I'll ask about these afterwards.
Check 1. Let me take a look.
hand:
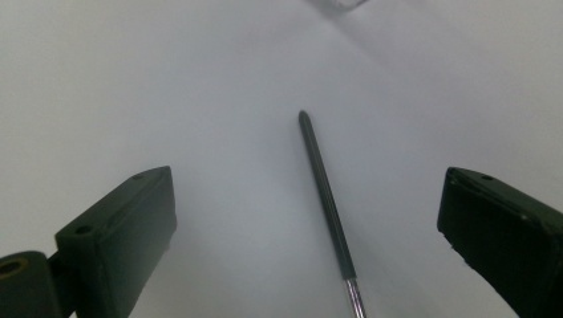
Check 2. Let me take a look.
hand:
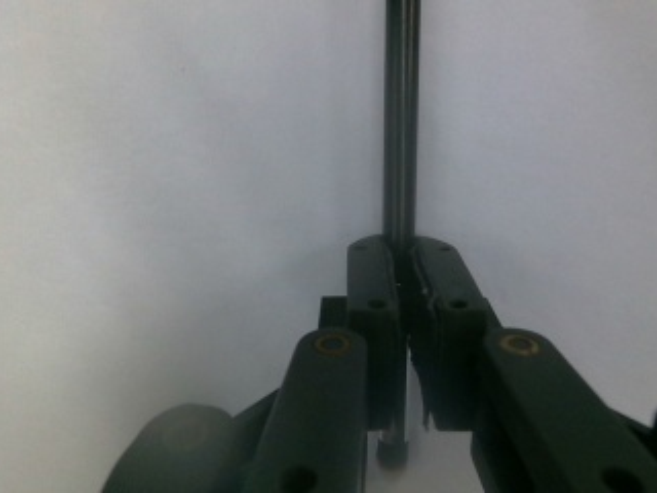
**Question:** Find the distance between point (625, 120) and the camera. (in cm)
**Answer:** 9.9 cm.

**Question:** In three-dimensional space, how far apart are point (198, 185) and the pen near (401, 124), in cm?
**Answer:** 5.5 cm.

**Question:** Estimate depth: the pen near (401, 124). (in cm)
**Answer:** 8.6 cm.

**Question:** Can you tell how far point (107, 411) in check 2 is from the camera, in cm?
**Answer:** 12.7 cm.

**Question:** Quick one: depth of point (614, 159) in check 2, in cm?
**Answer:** 10.1 cm.

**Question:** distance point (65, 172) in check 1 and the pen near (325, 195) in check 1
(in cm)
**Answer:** 16.8 cm.

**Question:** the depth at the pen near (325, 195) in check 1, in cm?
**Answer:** 16.5 cm.

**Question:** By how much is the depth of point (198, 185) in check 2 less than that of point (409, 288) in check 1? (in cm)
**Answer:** 3.7 cm.

